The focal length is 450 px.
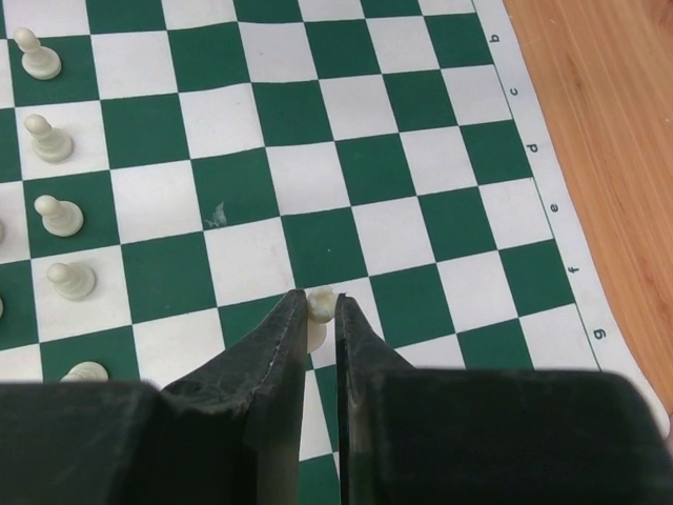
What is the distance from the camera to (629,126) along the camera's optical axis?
0.283m

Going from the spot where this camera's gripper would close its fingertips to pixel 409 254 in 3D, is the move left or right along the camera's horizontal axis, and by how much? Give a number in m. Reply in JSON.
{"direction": "right", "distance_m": 0.042}

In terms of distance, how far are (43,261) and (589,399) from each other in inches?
8.68

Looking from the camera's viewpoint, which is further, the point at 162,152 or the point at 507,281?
the point at 507,281

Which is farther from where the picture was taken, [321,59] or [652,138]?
[652,138]

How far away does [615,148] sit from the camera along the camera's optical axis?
276 mm

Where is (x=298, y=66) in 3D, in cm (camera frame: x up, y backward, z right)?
(10.1, -24.5, -2.1)

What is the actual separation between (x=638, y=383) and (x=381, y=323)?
0.470 feet

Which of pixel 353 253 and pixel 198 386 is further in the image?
pixel 353 253

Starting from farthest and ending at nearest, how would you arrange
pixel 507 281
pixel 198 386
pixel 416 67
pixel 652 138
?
pixel 652 138 > pixel 416 67 > pixel 507 281 > pixel 198 386

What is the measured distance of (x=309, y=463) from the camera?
19.8 cm

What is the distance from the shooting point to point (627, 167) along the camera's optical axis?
0.903 feet

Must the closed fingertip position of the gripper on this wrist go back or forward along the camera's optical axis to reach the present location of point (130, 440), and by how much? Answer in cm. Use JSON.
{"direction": "back", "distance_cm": 11.5}

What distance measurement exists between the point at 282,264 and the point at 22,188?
0.399 ft

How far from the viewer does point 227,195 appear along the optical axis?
220 millimetres

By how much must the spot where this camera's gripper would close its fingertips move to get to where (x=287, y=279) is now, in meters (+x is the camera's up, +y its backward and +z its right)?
(0.004, -0.066, -0.018)

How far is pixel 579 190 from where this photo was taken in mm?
264

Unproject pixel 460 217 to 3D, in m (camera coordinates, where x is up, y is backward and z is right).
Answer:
(0.019, -0.243, 0.067)

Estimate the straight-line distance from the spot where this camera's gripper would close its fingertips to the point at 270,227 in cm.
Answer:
8.1

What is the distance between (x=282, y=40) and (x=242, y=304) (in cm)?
14.6

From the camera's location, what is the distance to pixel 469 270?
23.6 cm

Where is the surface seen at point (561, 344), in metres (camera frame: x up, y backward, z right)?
(-0.049, -0.237, 0.119)

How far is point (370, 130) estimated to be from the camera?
24.4cm

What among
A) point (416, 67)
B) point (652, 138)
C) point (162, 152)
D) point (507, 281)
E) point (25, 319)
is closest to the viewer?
point (25, 319)

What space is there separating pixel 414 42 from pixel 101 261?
0.681 feet

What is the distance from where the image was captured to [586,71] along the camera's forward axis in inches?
11.31

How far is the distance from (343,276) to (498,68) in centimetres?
16.4
